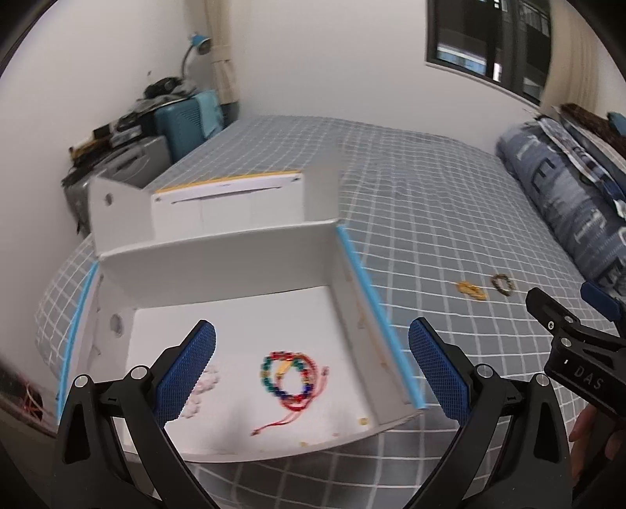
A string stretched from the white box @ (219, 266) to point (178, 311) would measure 111 millimetres.
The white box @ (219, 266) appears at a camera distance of 296 millimetres.
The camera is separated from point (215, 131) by 1037 millimetres.
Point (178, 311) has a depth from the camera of 319 millimetres.
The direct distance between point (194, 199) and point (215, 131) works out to 810 millimetres.
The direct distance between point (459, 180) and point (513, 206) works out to 245 millimetres.
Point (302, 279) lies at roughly 347 millimetres from the camera.
